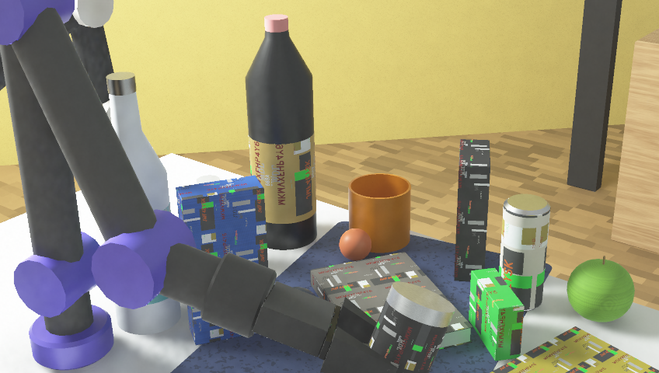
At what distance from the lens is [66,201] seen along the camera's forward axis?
93.2cm

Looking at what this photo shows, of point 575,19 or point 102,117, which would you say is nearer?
point 102,117

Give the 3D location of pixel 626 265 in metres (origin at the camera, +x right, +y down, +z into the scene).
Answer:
(0.846, 0.224, 2.567)

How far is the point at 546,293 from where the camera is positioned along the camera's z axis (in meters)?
1.115

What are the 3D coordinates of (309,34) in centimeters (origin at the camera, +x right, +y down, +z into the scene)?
(-7.2, -55.4, 328.7)

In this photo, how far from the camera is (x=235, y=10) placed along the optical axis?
321.6 cm

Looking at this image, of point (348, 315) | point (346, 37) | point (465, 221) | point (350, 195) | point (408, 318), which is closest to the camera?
point (408, 318)

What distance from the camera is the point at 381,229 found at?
1.202 meters

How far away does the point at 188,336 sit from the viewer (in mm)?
1044

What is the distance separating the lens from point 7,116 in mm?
3265

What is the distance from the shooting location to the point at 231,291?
820 mm

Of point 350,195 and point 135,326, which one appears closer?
point 135,326

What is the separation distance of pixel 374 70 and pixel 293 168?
2.238m

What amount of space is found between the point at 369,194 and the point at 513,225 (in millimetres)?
284

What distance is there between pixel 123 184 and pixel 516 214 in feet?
1.461

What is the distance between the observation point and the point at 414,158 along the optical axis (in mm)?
3317

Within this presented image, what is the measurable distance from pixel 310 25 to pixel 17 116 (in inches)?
96.65
